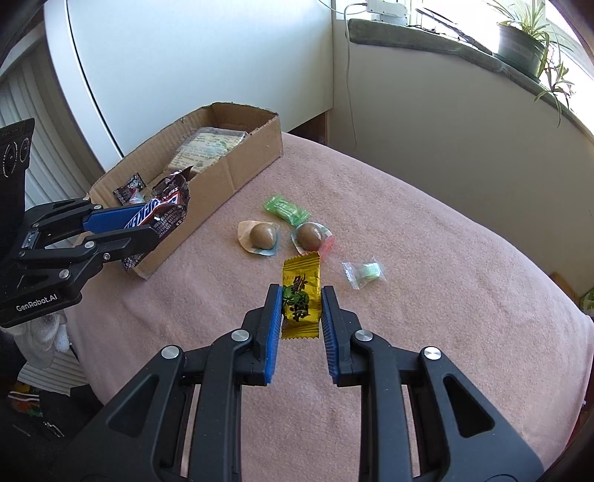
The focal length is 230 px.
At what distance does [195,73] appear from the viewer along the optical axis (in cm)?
31.2

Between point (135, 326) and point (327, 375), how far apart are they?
188 millimetres

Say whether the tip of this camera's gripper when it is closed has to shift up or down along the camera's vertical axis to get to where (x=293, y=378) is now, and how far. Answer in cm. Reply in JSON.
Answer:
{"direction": "down", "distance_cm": 7.5}

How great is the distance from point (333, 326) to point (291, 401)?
10.4 cm

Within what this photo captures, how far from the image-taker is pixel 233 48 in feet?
1.078

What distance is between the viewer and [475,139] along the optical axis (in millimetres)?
411

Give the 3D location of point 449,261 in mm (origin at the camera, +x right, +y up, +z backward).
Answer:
(155, -29, -195)

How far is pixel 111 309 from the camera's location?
18.2 centimetres

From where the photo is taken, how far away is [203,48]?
28.8 cm

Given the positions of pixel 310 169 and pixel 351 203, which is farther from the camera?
pixel 310 169

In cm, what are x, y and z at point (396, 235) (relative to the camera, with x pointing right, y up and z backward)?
(10.1, -0.2, -21.9)

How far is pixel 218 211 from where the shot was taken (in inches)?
10.09

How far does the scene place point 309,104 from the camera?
1.967 feet

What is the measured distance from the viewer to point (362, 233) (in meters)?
0.224

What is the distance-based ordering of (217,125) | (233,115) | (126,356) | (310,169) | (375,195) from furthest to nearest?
(217,125), (233,115), (310,169), (375,195), (126,356)

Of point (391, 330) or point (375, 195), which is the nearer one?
point (391, 330)

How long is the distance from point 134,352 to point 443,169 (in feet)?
2.447

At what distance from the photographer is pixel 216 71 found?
1.120 feet

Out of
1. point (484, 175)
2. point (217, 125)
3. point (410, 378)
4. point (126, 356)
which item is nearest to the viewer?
point (410, 378)

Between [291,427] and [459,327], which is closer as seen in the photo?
[291,427]

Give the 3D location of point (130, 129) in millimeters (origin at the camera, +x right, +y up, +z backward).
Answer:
(-283, 176, -280)

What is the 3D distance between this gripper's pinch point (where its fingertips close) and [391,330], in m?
0.095

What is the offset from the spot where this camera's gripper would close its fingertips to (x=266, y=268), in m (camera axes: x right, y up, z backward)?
(-0.030, 0.004, -0.080)

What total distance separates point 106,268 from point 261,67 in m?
0.489

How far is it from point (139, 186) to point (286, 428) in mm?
358

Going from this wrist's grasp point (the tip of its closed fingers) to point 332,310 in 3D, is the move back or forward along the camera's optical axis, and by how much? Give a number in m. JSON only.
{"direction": "back", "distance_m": 0.033}

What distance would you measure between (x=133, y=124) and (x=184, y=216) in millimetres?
299
